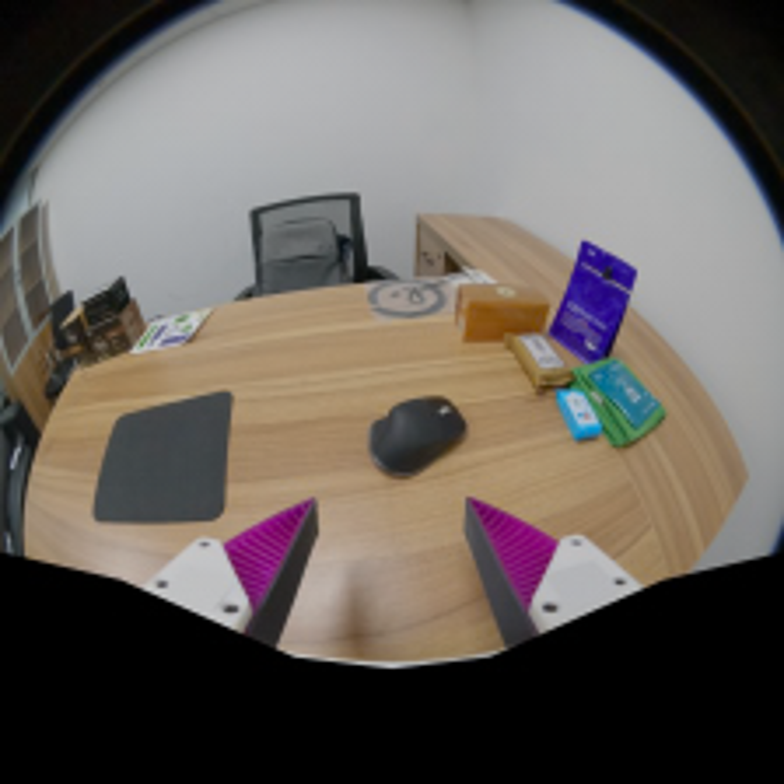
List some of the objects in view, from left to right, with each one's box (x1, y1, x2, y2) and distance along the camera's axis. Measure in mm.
1. black mouse pad: [94, 392, 231, 522]; 322 mm
2. black office chair: [234, 192, 396, 301]; 914 mm
3. gray backpack: [256, 217, 350, 294]; 928 mm
4. black computer mouse: [371, 396, 466, 476]; 318 mm
5. brown cardboard box: [455, 284, 550, 340]; 460 mm
6. brown snack package: [504, 332, 581, 392]; 407 mm
7. purple pouch: [550, 242, 637, 364]; 417 mm
8. blue small packet: [556, 388, 602, 441]; 364 mm
9. green packet: [570, 360, 665, 448]; 338 mm
10. blue small packet: [588, 360, 662, 427]; 358 mm

